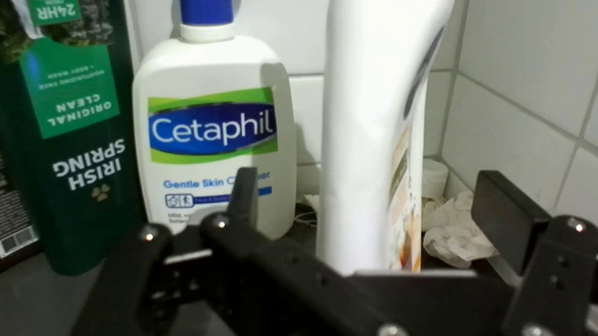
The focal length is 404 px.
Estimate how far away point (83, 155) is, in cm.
23.7
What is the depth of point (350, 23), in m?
0.132
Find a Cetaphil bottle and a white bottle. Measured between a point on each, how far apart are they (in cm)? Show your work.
Cetaphil bottle: pixel (213, 72), depth ≈ 22.5 cm
White bottle: pixel (367, 108), depth ≈ 13.5 cm
Difference in the image plane ≈ 7.4 cm
Depth difference = 22.5 − 13.5 = 9.0 cm
Straight-line distance = √(difference in the image plane² + depth difference²) = √(7.4² + 9.0²) = 11.7 cm
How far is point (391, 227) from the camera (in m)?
0.175
